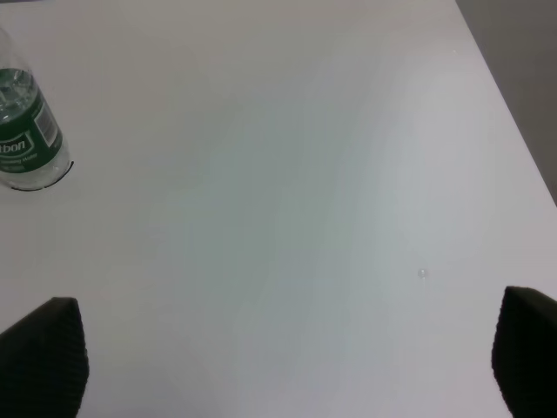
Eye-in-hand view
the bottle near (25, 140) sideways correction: 18.9cm to the left
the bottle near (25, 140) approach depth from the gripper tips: 28.3cm
